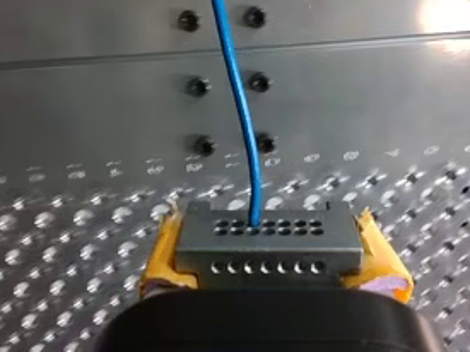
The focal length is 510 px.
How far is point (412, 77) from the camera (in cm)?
24.7
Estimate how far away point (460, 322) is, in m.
0.291
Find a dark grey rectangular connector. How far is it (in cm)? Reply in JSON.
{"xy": [294, 253], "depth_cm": 11.3}
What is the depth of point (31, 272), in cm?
27.7
